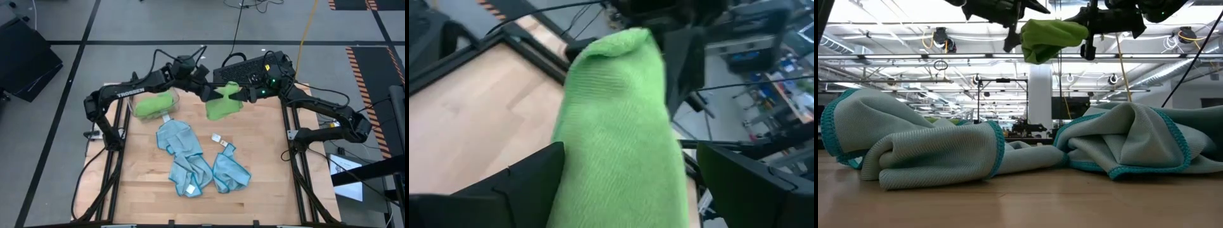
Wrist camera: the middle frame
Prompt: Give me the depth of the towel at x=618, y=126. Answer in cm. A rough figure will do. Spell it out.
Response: ten centimetres

